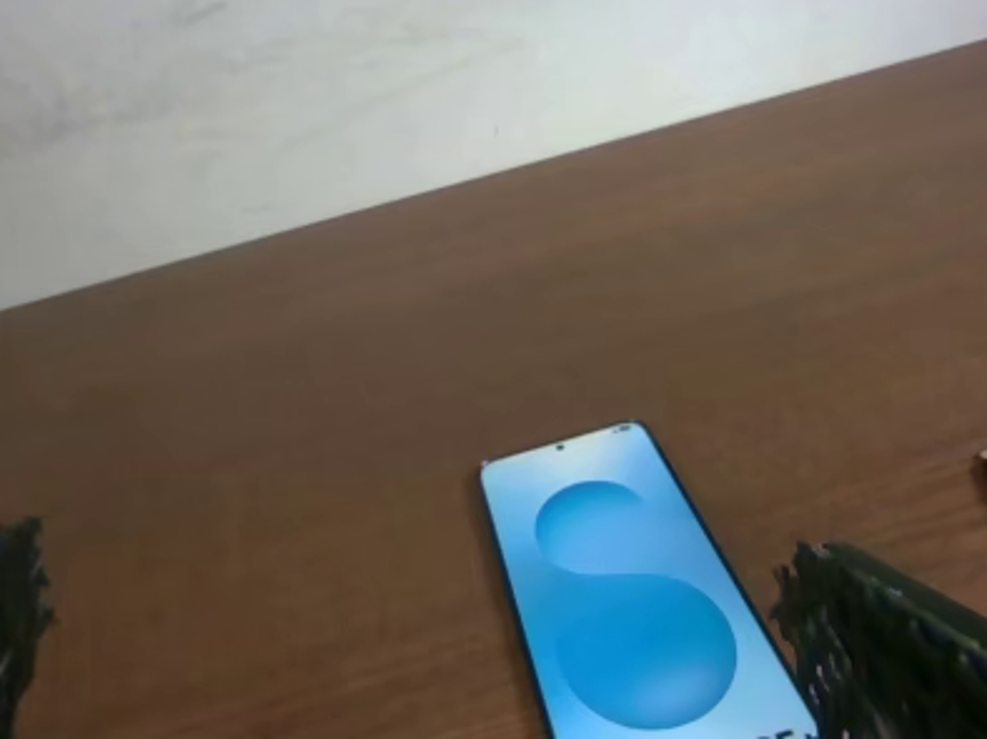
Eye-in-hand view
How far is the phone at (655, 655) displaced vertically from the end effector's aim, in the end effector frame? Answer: 149 millimetres down
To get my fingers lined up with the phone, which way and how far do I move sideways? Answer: 73 millimetres right
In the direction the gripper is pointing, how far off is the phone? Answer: 113 millimetres
